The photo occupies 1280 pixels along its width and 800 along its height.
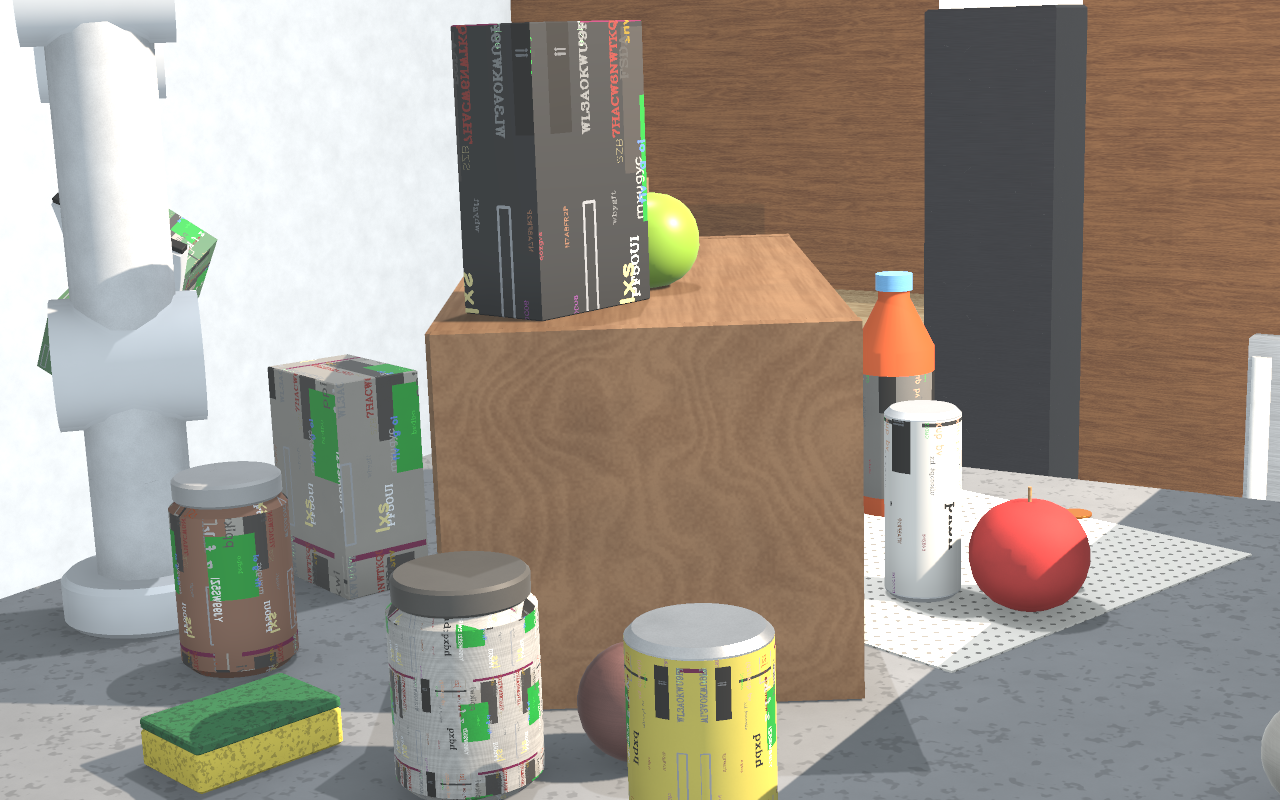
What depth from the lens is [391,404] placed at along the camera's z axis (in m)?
1.26

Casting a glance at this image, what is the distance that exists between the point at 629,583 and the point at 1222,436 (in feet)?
9.48

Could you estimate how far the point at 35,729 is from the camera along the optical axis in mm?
1035

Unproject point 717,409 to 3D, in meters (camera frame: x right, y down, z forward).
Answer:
(0.045, 0.005, 1.000)

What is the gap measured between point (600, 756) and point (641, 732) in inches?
5.54

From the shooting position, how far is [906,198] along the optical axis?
400.6 centimetres

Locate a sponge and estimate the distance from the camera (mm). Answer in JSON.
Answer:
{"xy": [241, 732], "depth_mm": 948}

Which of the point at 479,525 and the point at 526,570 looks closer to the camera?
the point at 526,570

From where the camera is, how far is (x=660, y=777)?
0.83m

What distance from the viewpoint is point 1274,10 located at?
341.9cm

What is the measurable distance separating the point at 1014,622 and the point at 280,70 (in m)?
3.24

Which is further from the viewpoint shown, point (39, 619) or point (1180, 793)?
point (39, 619)

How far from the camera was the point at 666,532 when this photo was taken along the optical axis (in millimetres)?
1015

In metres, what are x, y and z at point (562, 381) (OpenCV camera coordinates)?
(-0.044, -0.011, 0.996)

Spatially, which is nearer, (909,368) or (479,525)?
(479,525)

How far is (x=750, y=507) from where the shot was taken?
101.3 cm

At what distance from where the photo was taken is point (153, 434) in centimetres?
119.0

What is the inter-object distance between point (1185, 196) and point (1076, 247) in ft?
3.99

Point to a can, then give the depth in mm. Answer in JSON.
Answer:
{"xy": [922, 500], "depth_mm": 1188}
